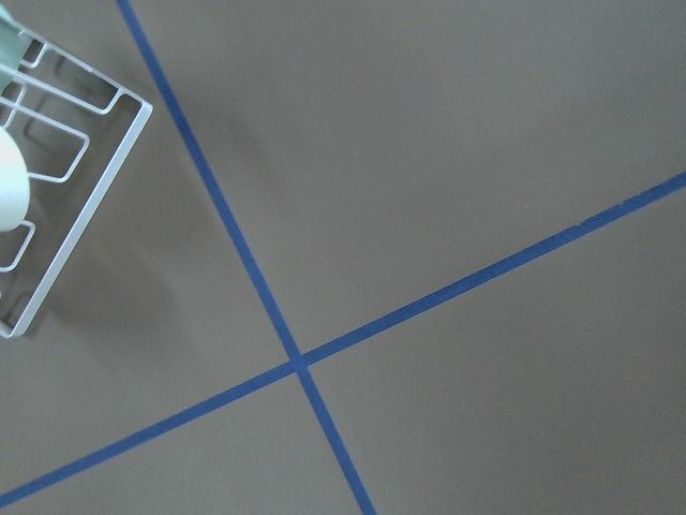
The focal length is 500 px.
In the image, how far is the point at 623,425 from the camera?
0.354 meters

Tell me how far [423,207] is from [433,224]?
1.5 cm

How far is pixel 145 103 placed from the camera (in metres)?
0.400

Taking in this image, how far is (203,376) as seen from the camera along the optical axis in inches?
15.52

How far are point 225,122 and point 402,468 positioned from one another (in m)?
0.300

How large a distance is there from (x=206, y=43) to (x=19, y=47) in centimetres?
15.7

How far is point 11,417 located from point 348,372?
28.7cm

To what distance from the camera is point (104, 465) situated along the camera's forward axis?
40.3 cm

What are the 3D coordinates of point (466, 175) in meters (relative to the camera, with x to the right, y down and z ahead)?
(0.092, -0.064, 0.373)

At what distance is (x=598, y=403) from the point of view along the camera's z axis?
357 millimetres

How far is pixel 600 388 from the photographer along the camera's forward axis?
0.357 meters

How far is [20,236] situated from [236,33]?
0.245m

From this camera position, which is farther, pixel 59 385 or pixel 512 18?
pixel 59 385

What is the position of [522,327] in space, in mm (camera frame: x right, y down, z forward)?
(131, 49, 365)

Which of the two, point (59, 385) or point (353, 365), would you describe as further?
point (59, 385)

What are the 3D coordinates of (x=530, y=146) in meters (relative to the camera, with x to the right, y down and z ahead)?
(0.137, -0.084, 0.368)

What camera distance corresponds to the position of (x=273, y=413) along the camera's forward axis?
0.386 metres

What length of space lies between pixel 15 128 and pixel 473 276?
0.396 meters

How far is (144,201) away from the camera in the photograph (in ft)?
1.327

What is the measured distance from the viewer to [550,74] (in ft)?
1.205

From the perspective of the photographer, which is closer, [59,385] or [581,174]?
[581,174]
